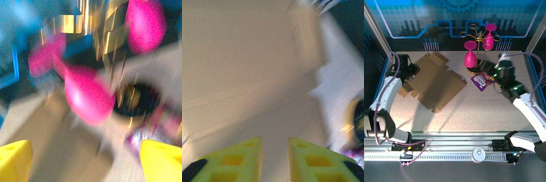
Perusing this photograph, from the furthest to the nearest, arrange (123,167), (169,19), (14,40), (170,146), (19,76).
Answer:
(19,76), (14,40), (169,19), (123,167), (170,146)

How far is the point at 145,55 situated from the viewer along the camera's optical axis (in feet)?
1.81

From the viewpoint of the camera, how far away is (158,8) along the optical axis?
1.421ft

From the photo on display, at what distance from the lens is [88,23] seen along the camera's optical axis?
0.27 m

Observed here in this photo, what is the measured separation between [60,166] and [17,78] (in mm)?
434

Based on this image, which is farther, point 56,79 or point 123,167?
point 56,79

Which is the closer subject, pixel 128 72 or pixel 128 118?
pixel 128 118

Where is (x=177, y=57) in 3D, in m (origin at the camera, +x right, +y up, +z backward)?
(0.275, 0.108, -0.485)

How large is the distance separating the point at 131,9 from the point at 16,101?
0.73 meters

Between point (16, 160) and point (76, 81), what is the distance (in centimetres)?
20.8

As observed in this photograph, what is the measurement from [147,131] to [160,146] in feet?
1.00

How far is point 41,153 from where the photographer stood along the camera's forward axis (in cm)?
51.6

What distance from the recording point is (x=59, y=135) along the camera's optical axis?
0.53 metres

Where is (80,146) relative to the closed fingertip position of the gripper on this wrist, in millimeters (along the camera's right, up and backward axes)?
(-31, -138, -367)

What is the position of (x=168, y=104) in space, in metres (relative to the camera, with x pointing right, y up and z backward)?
(0.199, -0.034, -0.390)

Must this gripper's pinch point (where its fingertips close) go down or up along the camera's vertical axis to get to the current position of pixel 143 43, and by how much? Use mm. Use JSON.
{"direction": "up", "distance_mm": 153}

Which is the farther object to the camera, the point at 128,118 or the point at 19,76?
the point at 19,76

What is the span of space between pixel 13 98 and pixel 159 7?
762mm

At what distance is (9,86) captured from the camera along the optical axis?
71.0 centimetres

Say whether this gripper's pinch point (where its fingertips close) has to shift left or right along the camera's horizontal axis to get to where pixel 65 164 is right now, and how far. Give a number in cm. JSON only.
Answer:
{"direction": "left", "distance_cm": 7.5}

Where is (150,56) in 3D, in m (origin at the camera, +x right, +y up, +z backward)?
(0.213, 0.123, -0.541)

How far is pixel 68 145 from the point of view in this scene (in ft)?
1.59

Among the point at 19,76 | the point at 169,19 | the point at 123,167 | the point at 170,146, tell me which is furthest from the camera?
the point at 19,76

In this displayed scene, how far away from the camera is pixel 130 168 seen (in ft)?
1.18

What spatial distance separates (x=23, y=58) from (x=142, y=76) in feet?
1.49

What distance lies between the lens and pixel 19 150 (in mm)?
76

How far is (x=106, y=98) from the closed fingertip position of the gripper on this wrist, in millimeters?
205
